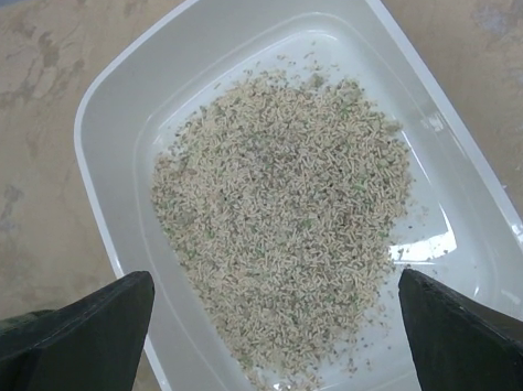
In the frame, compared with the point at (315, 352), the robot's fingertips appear higher.
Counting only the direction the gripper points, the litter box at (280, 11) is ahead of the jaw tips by 30.9 centimetres.
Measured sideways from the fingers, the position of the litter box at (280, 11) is 0.3 centimetres right.
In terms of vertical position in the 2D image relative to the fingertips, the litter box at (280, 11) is further up.
